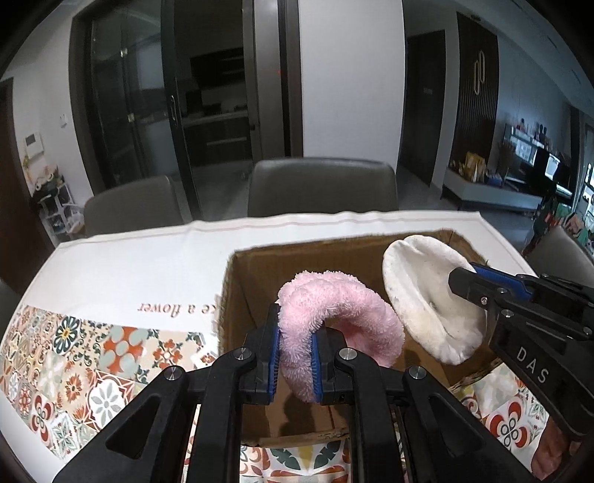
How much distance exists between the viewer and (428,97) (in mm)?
2010

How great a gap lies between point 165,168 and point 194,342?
1.444 meters

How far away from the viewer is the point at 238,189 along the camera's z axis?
2.357 meters

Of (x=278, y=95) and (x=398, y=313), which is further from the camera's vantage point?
(x=278, y=95)

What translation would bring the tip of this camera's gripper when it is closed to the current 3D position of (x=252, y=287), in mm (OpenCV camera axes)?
(-39, -2, 79)

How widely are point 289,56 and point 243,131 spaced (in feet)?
6.929

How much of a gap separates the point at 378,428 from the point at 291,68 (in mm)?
1299

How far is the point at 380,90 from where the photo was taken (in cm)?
95.6

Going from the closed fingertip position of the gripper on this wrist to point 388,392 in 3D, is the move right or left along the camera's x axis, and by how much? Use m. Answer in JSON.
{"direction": "right", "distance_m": 0.032}

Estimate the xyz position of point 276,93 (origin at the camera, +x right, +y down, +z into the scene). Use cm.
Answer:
(-10.5, -91.2, 108.1)

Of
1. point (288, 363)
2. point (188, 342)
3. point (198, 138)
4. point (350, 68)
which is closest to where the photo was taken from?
point (288, 363)

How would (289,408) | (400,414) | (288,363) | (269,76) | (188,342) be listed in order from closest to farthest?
(400,414) → (288,363) → (289,408) → (188,342) → (269,76)

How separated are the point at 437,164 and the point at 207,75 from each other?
3.303 meters

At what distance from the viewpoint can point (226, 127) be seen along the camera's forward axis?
105.48 inches

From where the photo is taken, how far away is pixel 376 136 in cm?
113.5

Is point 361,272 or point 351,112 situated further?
point 351,112

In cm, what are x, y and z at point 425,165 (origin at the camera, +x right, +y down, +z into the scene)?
(171.8, -114.7, 248.1)

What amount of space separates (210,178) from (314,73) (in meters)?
2.144

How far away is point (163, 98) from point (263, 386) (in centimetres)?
156.3

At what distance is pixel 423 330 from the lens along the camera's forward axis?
0.448ft

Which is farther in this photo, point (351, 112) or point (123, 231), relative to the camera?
point (351, 112)

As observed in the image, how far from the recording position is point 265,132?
129.2 cm

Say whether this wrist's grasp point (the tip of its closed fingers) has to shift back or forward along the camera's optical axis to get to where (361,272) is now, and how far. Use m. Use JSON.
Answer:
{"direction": "forward", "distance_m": 0.086}

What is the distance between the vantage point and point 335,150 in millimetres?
1197

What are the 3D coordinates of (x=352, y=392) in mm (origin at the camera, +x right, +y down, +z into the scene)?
(19, 45, 62)

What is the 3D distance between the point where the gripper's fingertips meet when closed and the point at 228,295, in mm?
54

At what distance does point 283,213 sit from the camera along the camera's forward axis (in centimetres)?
54.8
